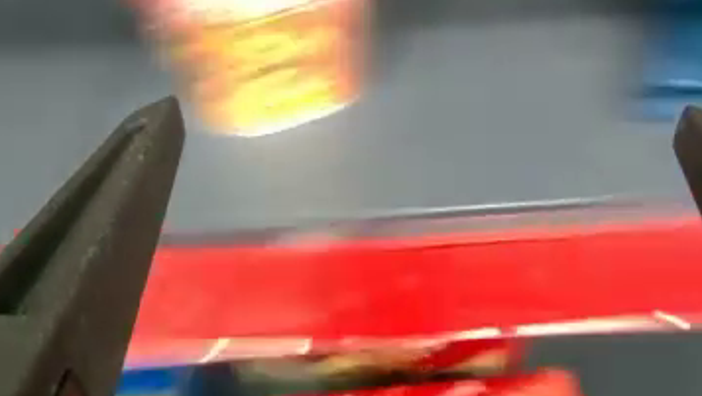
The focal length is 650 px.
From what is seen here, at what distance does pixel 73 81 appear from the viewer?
11.29 inches

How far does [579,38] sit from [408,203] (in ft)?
0.394

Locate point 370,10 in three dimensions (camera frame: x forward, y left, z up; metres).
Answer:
(0.302, -0.009, 0.089)

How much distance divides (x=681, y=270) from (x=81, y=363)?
201mm

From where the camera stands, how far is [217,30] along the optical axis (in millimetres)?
234

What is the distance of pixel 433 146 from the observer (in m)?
0.248

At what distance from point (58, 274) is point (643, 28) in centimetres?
27.5

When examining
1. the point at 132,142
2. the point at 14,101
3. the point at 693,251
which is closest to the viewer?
the point at 132,142

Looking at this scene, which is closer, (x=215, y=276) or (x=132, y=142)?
(x=132, y=142)

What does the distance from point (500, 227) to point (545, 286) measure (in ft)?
0.090

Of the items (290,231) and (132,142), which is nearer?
(132,142)

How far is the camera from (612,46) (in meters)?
0.276

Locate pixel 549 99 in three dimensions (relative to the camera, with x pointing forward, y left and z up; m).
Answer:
(0.258, -0.082, 0.040)

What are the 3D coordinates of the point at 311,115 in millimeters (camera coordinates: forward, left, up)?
(261, 16, 34)

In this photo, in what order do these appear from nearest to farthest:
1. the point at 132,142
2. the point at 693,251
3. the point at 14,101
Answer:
the point at 132,142
the point at 693,251
the point at 14,101

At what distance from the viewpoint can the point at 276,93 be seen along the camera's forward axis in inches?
9.90

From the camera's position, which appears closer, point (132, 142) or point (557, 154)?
point (132, 142)

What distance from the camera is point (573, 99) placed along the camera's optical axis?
25.7cm

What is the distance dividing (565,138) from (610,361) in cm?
39.5

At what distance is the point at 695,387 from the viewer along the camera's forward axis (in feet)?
1.808

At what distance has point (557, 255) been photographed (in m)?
0.221

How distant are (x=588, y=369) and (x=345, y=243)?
42.4cm

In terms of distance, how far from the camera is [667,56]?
24.3cm
